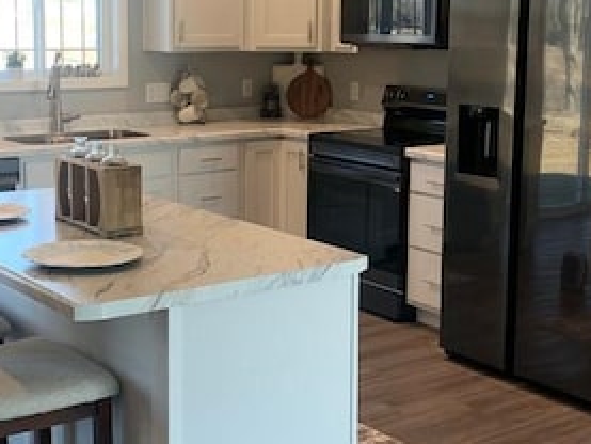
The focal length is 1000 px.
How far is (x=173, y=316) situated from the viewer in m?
2.41

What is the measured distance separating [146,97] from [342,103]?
1.24m

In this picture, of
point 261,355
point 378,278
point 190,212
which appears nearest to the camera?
point 261,355

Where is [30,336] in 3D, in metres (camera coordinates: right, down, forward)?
(-0.85, 0.36, 3.20)

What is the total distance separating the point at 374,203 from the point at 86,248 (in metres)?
2.72

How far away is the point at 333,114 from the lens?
636 cm

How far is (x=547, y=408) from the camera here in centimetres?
416

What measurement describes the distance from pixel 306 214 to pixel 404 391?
1.59m

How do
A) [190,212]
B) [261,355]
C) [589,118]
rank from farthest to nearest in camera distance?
[589,118], [190,212], [261,355]

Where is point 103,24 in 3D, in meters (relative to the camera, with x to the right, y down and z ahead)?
(-1.14, -1.17, 5.80)

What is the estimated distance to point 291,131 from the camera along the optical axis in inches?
225

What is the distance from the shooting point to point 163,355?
2.45 meters

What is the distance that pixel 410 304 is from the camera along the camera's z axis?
17.1ft

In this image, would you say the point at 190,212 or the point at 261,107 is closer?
the point at 190,212

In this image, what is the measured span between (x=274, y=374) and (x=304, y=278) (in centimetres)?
27

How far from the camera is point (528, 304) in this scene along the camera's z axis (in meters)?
4.27

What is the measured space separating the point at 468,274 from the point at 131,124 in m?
2.40

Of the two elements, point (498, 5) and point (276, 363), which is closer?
point (276, 363)

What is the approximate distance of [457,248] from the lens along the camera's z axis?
455cm

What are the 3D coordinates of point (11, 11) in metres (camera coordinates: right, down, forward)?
(-1.59, -1.18, 5.47)

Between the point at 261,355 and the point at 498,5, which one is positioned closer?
the point at 261,355

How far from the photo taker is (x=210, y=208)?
18.9ft

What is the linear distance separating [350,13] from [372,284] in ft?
4.89
